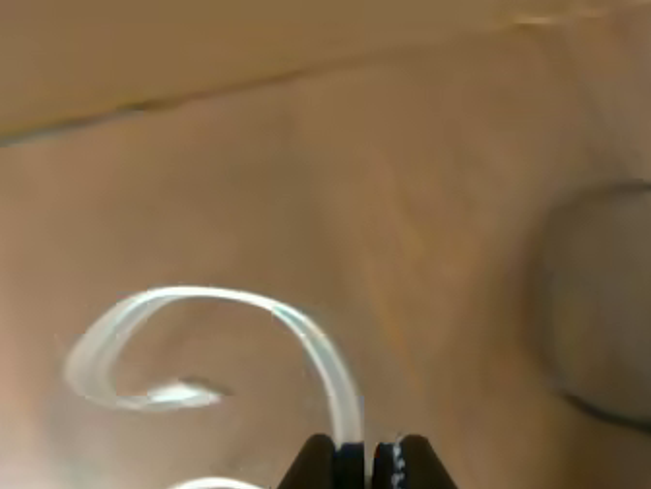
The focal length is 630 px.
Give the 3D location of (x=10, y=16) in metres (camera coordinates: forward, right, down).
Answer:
(0.312, -0.150, -0.109)

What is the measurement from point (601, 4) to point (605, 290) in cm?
23.9

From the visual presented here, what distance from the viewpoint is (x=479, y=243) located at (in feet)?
1.385

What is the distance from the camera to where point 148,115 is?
416 mm

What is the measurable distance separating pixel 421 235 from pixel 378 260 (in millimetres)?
35

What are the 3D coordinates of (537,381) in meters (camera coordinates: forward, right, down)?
(0.399, 0.138, 0.089)

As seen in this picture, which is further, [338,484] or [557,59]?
[557,59]

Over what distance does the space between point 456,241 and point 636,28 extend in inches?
10.07

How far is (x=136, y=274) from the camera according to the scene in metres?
0.385

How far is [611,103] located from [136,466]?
41.7 centimetres

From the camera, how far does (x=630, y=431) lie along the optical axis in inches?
15.62

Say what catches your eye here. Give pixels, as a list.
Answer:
- white cable (210, 293)

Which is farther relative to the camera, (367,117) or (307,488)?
(367,117)

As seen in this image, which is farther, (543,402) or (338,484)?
(543,402)

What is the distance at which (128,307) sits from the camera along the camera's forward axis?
379 mm

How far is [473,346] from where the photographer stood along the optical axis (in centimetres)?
40.0

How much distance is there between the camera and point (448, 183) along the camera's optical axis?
1.419 feet

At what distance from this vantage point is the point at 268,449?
1.197 ft
